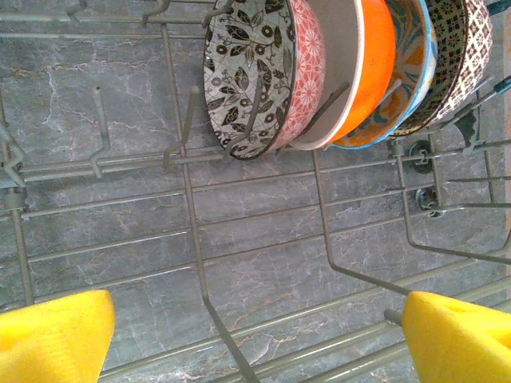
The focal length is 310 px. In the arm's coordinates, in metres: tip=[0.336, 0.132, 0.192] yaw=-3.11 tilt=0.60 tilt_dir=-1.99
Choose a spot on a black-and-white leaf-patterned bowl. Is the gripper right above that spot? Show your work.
Black-and-white leaf-patterned bowl: at (247, 72)
Where the gripper would land: (198, 247)
Offset right in the image ≈ 0.034 m
Offset up in the image ≈ 0.143 m
Image right, in the arm's axes = (cos(yaw), sin(yaw)) = (cos(-3.11), sin(-3.11)) = (-1.000, -0.032)
Image up, in the arm's axes = (-sin(yaw), cos(yaw)) = (0.032, -1.000)
Move = offset right × image right + offset up × image up = 0.034 × (-1.000, -0.032) + 0.143 × (0.032, -1.000) = (-0.029, -0.144) m
New position = tip + move = (0.336, 0.132) + (-0.029, -0.144) = (0.307, -0.012) m
Distance to move = √((-0.029)² + (-0.144)²) = 0.147 m
Lined up (within 0.02 m)? 0.147 ≥ 0.02, so no
